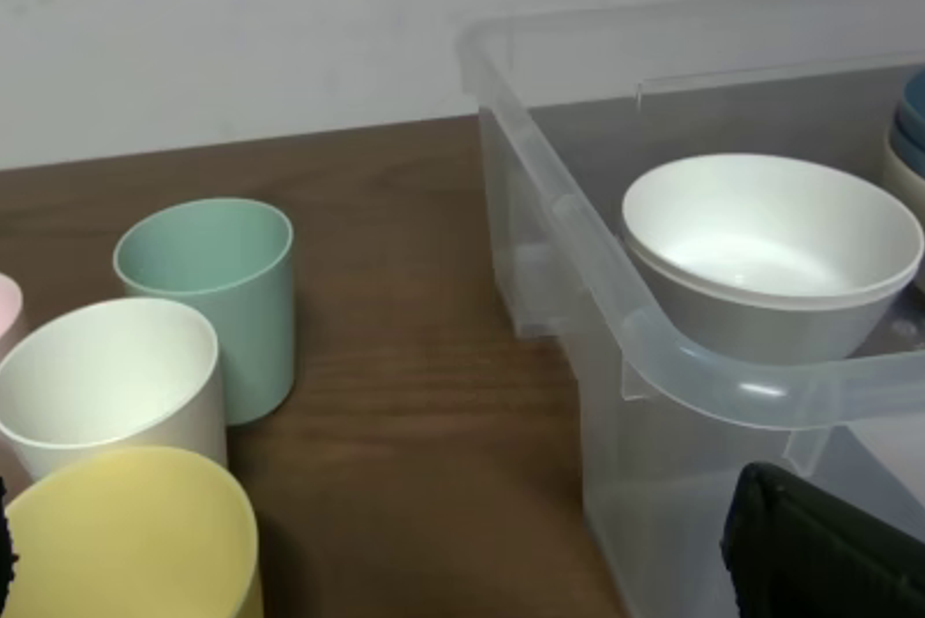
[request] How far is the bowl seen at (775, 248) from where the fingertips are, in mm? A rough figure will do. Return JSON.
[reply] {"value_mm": 329}
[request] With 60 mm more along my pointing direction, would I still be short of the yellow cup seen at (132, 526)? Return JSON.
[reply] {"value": true}
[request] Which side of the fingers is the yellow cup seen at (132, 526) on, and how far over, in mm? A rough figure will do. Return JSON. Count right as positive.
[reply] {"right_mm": -66}
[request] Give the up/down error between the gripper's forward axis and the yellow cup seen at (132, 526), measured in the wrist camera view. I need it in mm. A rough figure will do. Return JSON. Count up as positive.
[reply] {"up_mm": -105}
